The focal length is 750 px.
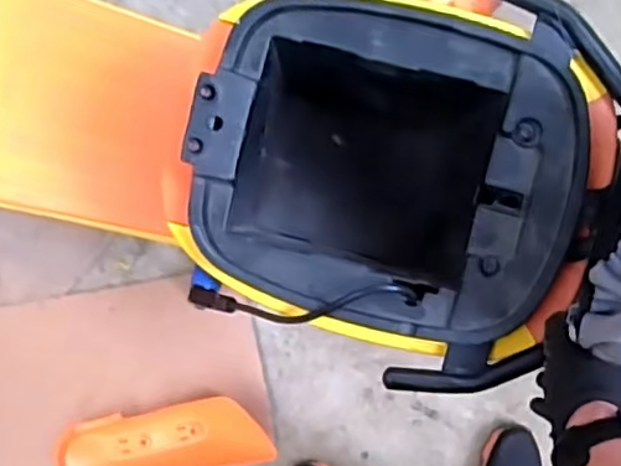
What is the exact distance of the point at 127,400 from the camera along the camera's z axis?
124.3 cm

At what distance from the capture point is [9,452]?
1252 millimetres

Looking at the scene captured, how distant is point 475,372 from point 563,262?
0.113 m

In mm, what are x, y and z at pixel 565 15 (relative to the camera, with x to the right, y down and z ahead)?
(201, -169, 579)

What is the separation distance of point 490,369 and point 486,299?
2.26 inches

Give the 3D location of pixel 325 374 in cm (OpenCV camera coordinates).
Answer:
(2.8, 23.2, 120.6)

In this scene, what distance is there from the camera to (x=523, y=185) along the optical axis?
58.5cm

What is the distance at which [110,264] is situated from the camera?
4.069 ft

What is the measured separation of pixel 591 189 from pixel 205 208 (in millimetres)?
309

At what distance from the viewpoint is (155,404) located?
48.59 inches

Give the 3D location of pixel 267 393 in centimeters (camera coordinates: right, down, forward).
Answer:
(-6.4, 26.2, 121.7)

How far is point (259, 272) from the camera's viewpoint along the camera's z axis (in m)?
0.624

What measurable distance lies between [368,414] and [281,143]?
52.8 centimetres

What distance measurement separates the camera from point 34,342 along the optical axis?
125.3 centimetres

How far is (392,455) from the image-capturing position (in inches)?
47.24

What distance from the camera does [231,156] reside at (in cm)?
62.6
